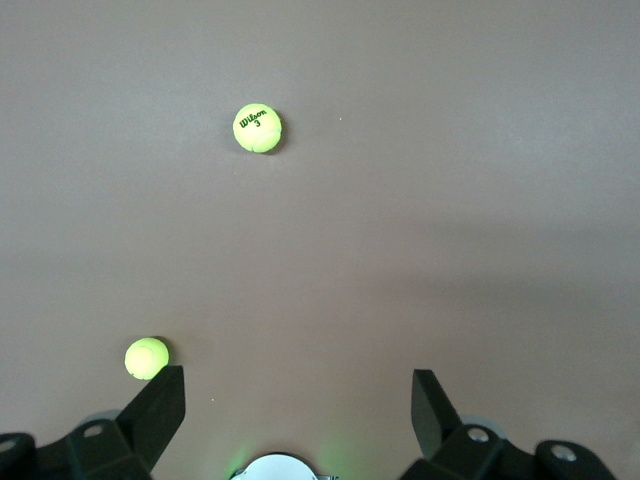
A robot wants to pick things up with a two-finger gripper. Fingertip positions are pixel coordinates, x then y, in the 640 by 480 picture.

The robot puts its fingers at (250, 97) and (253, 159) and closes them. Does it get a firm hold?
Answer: Yes

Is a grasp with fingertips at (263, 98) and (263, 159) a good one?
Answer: Yes

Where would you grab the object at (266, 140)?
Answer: [[247, 156], [271, 100]]

